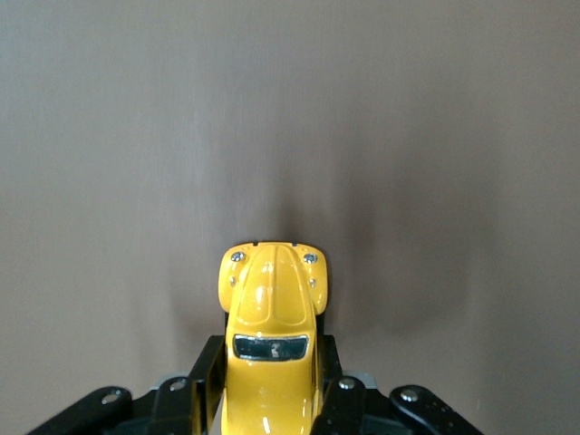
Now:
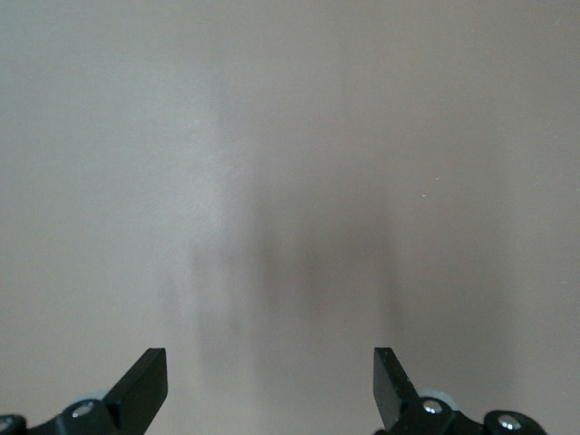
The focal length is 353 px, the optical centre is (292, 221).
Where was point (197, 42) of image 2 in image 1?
[88, 151]
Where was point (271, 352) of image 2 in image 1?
out of view
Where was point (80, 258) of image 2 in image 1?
out of view
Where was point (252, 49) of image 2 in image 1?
[181, 160]
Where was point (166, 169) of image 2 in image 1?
[49, 360]
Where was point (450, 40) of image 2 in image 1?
[554, 125]
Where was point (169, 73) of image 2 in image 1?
[46, 206]
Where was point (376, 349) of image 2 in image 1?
on the gripper
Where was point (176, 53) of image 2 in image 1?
[55, 172]
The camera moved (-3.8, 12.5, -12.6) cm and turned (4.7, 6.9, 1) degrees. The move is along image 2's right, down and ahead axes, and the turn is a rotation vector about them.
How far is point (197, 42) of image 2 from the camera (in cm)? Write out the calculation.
Same point in image 1: (88, 151)
Lens distortion: small
Corrected for the turn = (88, 151) rotated by (-4.7, -6.9, -1) degrees = (29, 180)
Shift in x = 29 - 197 = -168 px
Pixels from centre = 29 - 292 = -263 px
Depth = (focal length * move right - pixels from centre * move ahead) / shift = (353 * (-3.8) - (-263) * (-12.6)) / (-168) = (-1341.4 - 3313.8) / (-168) = -4655.2 / (-168) = 27.7 cm
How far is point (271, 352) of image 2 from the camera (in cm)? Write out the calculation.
Same point in image 1: out of view, so can't triangulate
Estimated depth ≈ 28.5 cm
